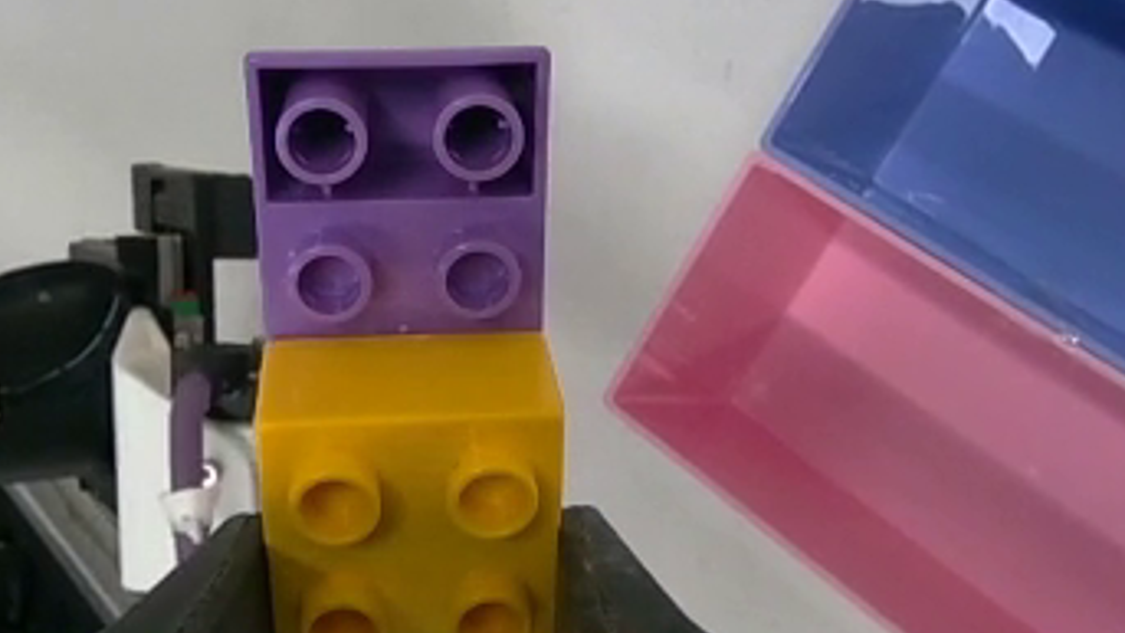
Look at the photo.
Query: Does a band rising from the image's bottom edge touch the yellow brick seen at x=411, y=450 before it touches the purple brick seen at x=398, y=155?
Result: Yes.
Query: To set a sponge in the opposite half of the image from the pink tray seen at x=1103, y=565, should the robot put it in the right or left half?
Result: Left.
